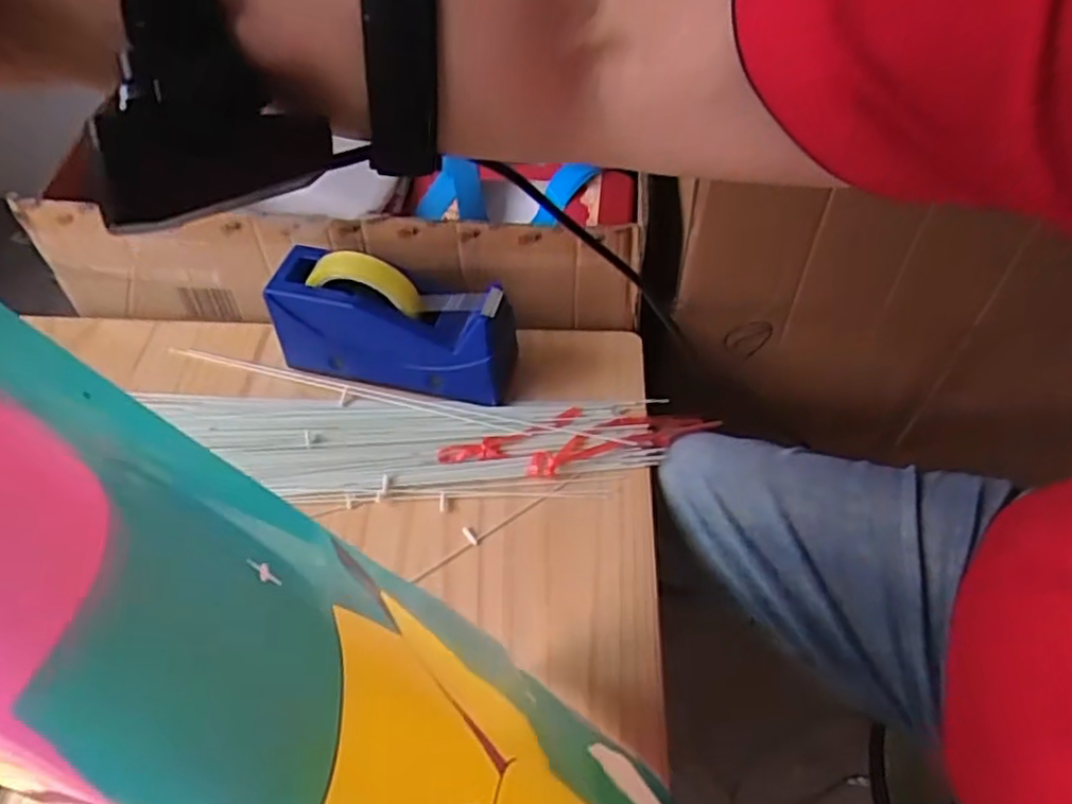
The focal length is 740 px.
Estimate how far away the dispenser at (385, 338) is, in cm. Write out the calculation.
Endpoints: (262, 295), (517, 351)
Real size ≈ 22.5 cm
Apparent size = √((517 - 262)² + (351 - 295)²) = 261 px
Depth = focal length × real size / apparent size = 740 × 22.5 / 261 = 63.8 cm
